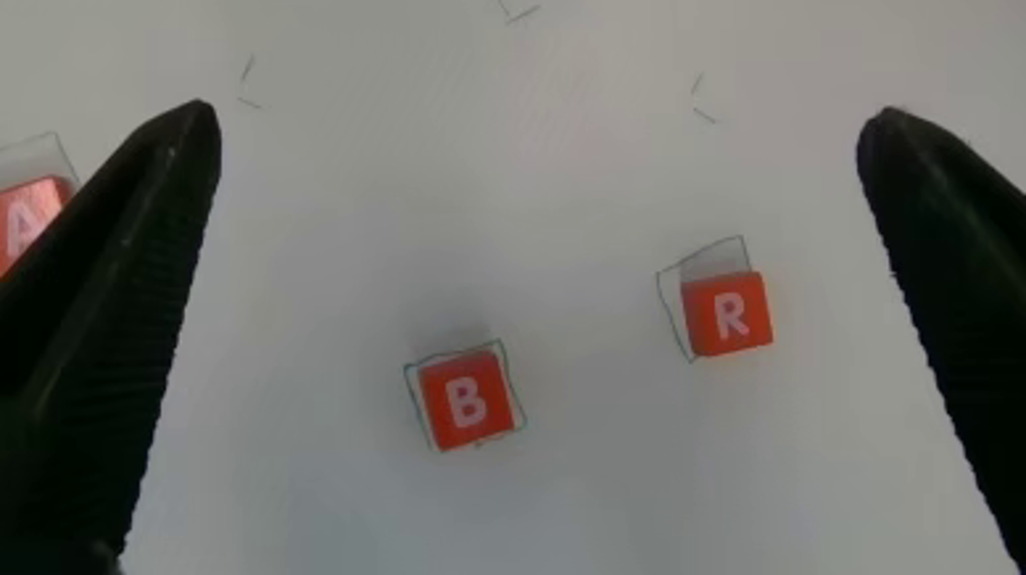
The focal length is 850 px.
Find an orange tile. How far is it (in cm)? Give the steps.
Position in the image: (726, 307)
Edges: (686, 321), (766, 307)
Apparent size = sqrt((766 - 686)^2 + (321 - 307)^2) = 81 px
Real size ≈ 3.3 cm
Distance from the camera = focal length * real size / apparent size = 850 * 3.3 / 81 = 34.6 cm
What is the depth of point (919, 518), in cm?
36.4
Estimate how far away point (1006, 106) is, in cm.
38.9
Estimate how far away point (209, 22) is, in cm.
32.6
